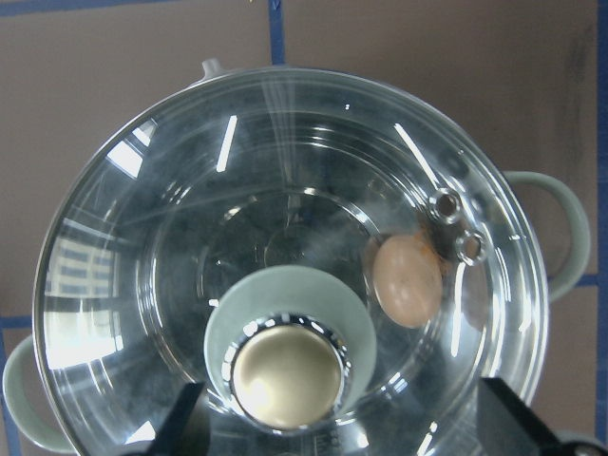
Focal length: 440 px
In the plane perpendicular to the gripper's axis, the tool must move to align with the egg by 1.9 in to the right and 0.9 in up.
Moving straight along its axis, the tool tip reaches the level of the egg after 4.2 in.
